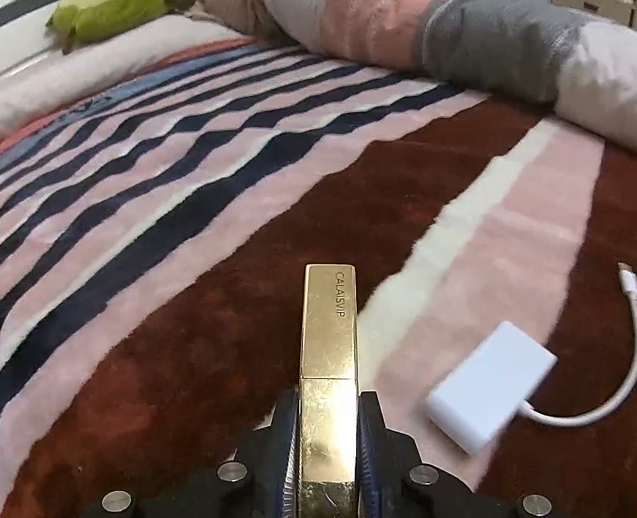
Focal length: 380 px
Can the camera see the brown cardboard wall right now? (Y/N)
N

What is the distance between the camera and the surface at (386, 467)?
Its depth is about 0.076 m.

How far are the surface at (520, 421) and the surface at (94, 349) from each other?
It's about 0.187 m.

